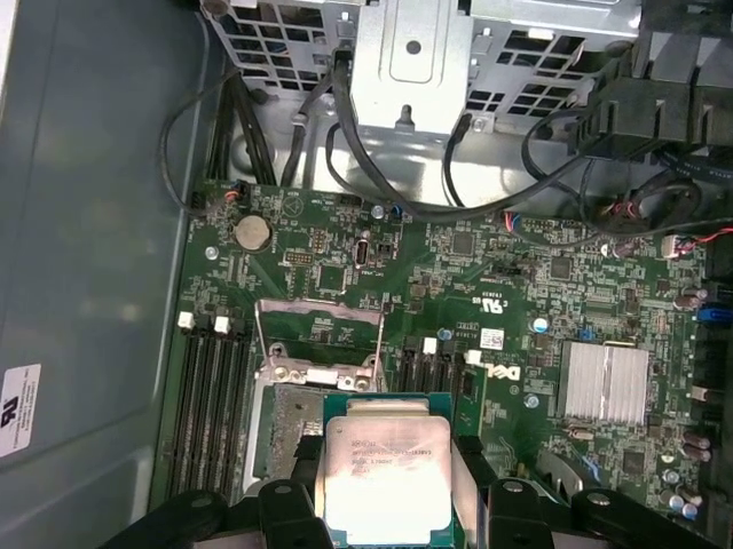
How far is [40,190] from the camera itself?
147mm

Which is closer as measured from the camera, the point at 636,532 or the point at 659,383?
the point at 636,532

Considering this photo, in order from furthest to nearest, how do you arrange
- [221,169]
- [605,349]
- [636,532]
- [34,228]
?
[221,169] → [605,349] → [34,228] → [636,532]

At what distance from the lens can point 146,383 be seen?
24.4 cm

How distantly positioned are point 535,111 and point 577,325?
5.08 inches

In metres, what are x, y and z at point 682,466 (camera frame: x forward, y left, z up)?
(0.256, -0.181, -0.106)

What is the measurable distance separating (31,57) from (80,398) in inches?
5.13

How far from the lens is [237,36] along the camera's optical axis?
22.8cm

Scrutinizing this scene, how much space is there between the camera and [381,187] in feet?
0.74

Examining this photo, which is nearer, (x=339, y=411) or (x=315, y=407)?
(x=339, y=411)

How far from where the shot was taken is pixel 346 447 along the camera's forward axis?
0.15m

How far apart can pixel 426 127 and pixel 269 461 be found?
0.645 ft

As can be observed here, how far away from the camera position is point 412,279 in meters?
0.27

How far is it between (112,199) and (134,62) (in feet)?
0.20

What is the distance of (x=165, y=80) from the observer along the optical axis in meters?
0.23

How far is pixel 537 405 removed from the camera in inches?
10.20

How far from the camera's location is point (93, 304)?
190 mm

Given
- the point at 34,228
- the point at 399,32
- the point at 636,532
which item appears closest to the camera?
the point at 636,532

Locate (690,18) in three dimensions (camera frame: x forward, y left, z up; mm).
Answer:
(188, -137, 109)

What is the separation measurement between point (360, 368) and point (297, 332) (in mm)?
42

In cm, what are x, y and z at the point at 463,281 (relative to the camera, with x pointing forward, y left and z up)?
(26.5, -5.8, -0.1)

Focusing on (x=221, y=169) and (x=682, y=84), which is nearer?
(x=682, y=84)

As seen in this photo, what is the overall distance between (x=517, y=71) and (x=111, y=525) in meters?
0.31
